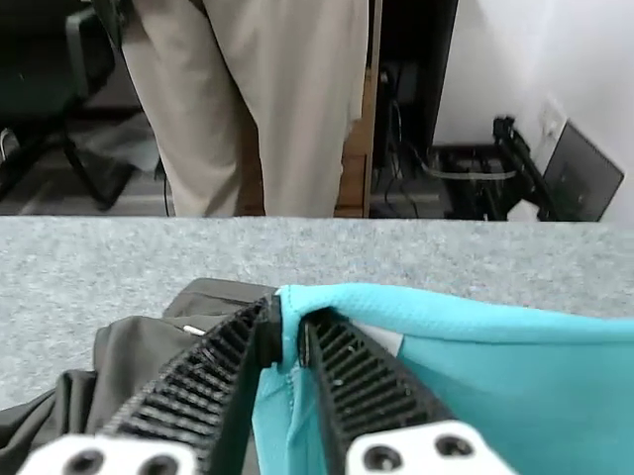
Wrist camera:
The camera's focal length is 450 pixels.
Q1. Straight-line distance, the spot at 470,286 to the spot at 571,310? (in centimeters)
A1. 7.0 cm.

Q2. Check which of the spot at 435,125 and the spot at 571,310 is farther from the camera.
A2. The spot at 435,125.

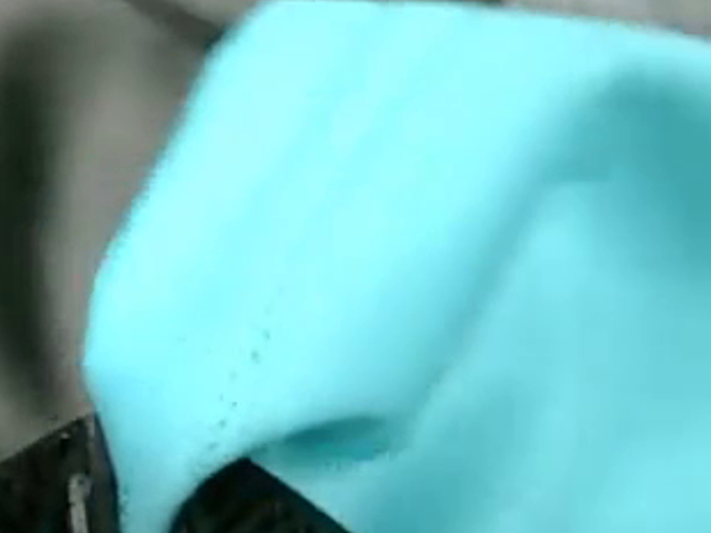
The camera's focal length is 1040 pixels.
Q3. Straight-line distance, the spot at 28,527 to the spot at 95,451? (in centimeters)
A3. 1.5 cm.

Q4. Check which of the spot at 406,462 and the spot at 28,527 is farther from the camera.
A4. The spot at 406,462.

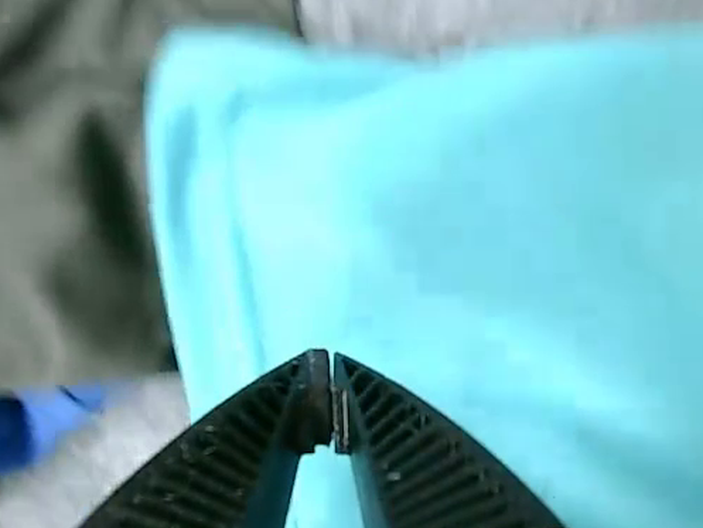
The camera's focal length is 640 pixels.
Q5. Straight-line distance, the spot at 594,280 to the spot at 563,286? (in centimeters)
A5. 0.8 cm.

